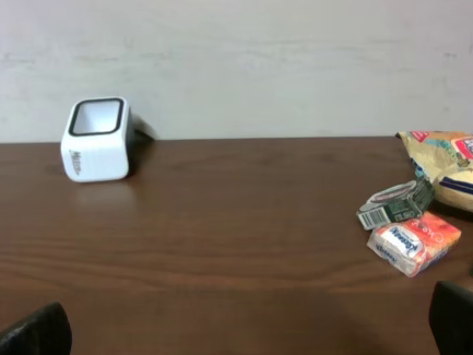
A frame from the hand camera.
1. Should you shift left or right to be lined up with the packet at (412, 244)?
right
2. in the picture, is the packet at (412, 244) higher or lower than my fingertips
higher
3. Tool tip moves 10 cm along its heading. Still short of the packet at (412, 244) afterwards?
yes
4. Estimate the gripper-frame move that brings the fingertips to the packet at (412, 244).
right by 15.8 cm / down by 10.4 cm / forward by 20.5 cm
